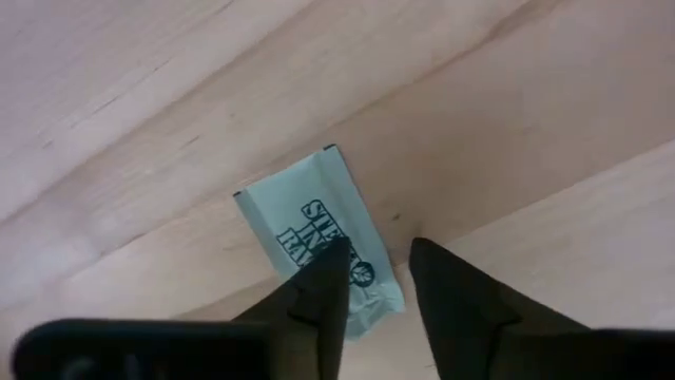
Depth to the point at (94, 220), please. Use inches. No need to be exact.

about 4 in

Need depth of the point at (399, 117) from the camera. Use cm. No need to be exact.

about 10 cm

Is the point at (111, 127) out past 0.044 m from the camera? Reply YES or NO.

YES

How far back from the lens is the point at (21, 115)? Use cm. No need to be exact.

about 11 cm

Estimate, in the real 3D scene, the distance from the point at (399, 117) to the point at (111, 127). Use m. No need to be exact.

about 0.09 m

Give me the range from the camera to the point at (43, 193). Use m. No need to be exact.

about 0.11 m

